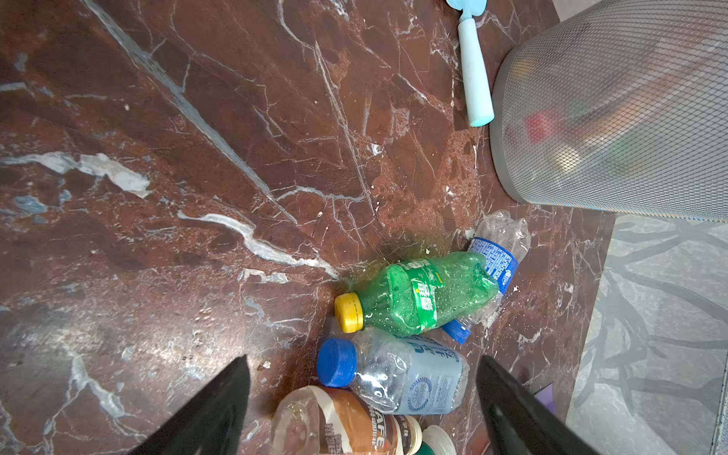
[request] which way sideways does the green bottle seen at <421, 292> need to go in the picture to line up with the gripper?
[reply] left
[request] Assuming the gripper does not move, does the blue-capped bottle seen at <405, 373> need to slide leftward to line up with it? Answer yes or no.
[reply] yes
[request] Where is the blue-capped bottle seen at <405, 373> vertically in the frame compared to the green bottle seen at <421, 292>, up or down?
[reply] down
